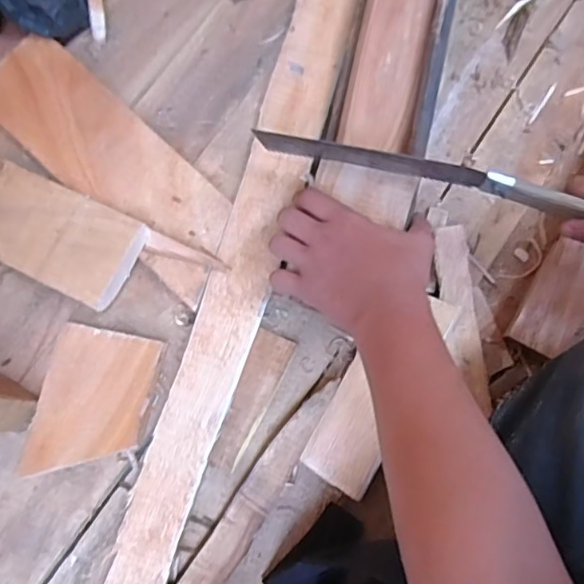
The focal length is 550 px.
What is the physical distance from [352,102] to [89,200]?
0.801 feet

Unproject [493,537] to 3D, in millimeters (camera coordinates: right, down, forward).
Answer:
(91, 110, 237)

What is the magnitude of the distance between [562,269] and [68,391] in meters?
0.433

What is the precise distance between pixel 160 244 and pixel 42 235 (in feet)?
0.339

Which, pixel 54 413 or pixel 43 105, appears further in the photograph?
pixel 43 105

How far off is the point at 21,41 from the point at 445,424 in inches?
21.31

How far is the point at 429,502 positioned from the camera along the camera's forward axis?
25.1 centimetres

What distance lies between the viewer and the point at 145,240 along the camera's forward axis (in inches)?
19.53

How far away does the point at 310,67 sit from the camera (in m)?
0.557

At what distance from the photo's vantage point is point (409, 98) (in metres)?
0.493

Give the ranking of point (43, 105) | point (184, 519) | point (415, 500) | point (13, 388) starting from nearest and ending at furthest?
point (415, 500) → point (184, 519) → point (13, 388) → point (43, 105)

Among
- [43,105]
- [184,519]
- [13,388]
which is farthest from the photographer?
[43,105]

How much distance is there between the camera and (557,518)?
11.49 inches

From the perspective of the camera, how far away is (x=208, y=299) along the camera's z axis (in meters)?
0.491

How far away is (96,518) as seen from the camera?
0.458m

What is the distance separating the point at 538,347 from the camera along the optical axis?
1.508 ft

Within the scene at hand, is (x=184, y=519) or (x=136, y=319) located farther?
(x=136, y=319)

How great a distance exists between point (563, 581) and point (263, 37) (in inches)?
21.34

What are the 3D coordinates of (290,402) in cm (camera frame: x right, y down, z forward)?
(-0.1, 9.8, 48.0)

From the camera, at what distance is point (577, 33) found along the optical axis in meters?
0.569

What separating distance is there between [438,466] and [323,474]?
7.66 inches

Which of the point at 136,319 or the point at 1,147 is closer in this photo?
the point at 136,319

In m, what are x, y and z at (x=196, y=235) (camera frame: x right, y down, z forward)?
(-0.085, -0.049, 0.509)
